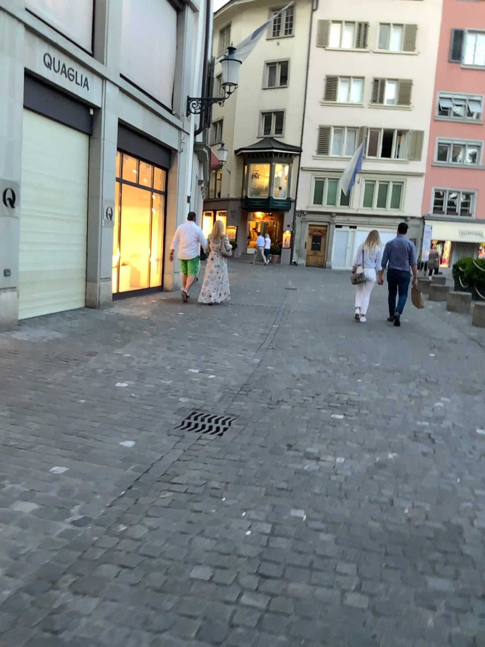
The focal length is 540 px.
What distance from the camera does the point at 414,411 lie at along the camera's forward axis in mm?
4441

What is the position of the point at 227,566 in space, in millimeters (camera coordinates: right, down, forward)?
(-57, 1009, 2178)

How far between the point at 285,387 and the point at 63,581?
124 inches

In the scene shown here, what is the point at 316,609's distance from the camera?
76.4 inches

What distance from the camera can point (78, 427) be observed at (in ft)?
12.0

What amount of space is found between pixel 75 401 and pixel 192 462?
4.49 feet

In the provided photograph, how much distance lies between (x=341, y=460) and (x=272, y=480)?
1.82ft

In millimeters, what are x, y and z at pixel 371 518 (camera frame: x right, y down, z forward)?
(631, 980, 2617)

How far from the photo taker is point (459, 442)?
3.79m

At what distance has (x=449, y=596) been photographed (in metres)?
2.05

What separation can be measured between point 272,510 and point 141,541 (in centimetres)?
67

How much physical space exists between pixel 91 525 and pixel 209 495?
2.05ft

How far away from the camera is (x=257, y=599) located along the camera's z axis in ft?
6.51

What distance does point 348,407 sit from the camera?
447 centimetres

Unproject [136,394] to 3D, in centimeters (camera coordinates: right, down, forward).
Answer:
(-87, 65, 448)

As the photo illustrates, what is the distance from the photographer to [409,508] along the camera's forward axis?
274 cm

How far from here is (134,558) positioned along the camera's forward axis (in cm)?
220
